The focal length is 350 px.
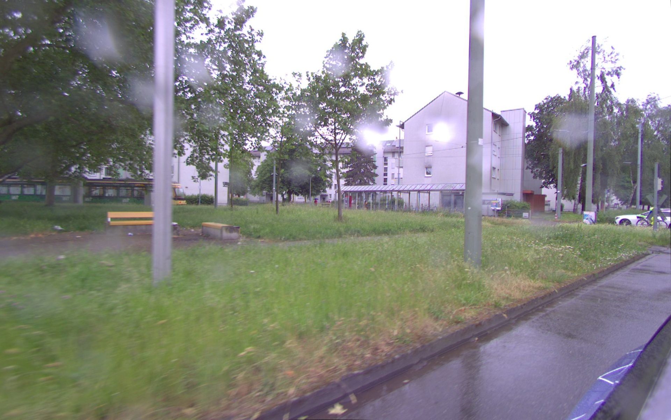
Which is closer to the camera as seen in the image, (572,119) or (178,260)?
(178,260)

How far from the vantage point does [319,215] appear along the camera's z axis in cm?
2176

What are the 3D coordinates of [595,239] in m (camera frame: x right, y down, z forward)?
(7.61, 0.94, 9.97)

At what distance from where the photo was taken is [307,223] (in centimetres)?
1615

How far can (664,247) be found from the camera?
12631 mm

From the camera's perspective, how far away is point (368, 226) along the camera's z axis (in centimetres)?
1541

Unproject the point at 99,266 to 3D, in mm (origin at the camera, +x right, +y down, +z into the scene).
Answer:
(-3244, 809, 4850)

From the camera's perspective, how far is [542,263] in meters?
7.08

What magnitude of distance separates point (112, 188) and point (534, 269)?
148 ft

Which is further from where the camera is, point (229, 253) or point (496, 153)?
point (496, 153)

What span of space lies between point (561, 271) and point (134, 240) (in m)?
11.0

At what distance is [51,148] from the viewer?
19.0m

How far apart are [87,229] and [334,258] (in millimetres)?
10272

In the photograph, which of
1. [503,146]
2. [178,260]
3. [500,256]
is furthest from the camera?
[503,146]

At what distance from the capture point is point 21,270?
4.71m

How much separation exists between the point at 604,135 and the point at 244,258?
41.2m

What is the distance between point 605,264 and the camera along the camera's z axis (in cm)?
793

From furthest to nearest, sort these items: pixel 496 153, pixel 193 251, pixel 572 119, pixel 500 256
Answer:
pixel 496 153 > pixel 572 119 > pixel 500 256 > pixel 193 251

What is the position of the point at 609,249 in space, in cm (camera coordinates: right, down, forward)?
(739, 109, 920)

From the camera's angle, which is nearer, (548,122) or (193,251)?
(193,251)

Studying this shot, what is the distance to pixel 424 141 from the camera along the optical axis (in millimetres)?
44487

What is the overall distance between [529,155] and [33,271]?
2286 inches

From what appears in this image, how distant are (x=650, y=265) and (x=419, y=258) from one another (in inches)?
273
